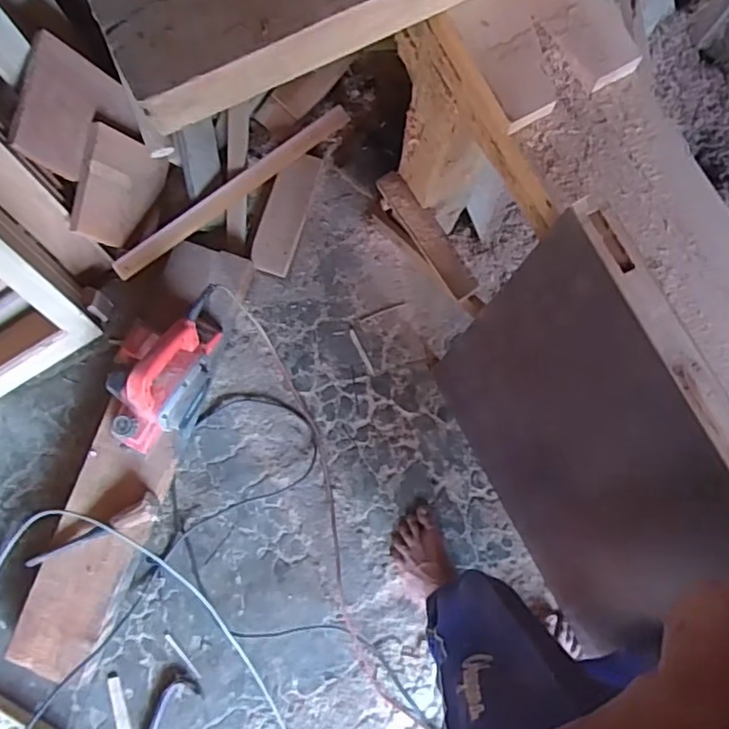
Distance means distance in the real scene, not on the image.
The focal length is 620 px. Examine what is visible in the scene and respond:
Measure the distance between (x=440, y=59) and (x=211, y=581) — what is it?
3.204 feet

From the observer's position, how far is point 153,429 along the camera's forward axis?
111.2 centimetres

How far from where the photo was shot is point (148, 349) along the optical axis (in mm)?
1073

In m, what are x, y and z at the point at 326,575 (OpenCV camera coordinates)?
(-0.073, 0.401, 1.170)

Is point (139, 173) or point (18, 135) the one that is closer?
point (18, 135)

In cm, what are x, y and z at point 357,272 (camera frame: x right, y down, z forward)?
(-1.4, -18.8, 125.3)

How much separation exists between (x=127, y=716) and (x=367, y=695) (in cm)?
44.0

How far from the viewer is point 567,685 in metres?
0.50

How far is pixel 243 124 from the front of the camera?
1239mm

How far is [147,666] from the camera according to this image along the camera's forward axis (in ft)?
3.77

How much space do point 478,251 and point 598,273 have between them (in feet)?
2.46

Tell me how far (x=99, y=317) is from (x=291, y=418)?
41.5 centimetres

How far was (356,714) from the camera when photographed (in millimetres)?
1139

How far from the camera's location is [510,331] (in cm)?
73.4

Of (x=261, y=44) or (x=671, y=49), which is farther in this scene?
(x=671, y=49)

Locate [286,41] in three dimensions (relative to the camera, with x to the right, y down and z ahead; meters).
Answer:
(-0.067, -0.277, 0.528)

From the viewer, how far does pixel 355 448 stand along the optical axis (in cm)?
121.5

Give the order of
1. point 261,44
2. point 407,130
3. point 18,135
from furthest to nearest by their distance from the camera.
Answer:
point 18,135 → point 407,130 → point 261,44

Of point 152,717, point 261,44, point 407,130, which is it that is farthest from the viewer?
point 152,717

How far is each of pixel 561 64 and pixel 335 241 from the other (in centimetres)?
72.3

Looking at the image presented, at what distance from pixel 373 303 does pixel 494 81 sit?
70.3 centimetres

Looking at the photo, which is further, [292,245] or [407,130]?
[292,245]

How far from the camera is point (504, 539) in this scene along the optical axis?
1179 millimetres
